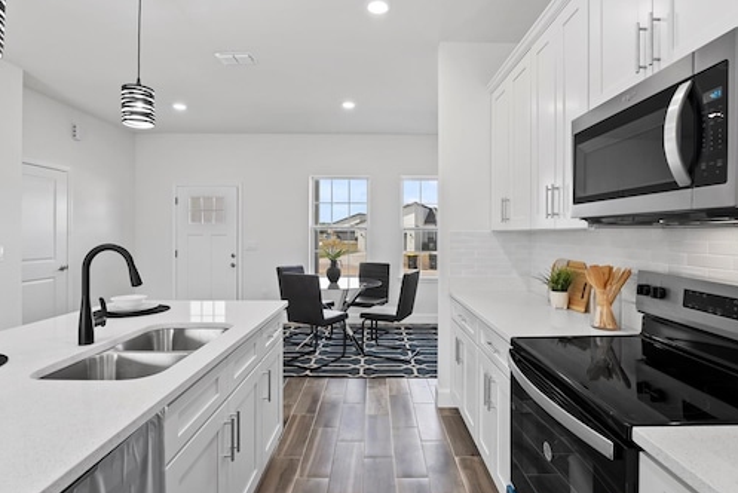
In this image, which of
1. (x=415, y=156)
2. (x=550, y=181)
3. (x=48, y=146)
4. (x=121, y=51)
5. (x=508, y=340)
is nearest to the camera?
(x=508, y=340)

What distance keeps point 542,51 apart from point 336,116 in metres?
3.49

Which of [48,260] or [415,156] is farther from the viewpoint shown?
[415,156]

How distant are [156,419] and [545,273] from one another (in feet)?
8.30

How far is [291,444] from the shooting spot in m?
2.76

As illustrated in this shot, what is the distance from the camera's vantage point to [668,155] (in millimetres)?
1084

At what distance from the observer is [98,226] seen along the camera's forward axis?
18.8ft

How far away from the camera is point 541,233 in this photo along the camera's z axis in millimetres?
3075

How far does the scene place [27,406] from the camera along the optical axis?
1.10 m

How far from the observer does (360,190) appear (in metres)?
6.39

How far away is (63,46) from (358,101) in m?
2.65

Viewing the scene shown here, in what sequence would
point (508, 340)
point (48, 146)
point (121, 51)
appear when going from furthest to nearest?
1. point (48, 146)
2. point (121, 51)
3. point (508, 340)

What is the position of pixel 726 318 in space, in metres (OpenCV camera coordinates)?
(1.07, 0.21, 1.30)

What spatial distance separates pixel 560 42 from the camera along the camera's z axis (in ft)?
6.64

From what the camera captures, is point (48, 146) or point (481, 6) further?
point (48, 146)

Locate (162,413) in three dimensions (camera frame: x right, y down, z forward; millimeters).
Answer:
(-544, 440, 1193)

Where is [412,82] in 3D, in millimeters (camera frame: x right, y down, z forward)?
(415, -1574, 4161)

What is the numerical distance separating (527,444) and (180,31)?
3358 millimetres

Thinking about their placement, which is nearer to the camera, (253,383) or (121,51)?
(253,383)

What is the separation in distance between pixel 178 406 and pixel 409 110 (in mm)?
4468

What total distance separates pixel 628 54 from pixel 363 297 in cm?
430

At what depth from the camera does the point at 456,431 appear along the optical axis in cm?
291

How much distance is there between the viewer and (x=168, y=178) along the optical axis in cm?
650
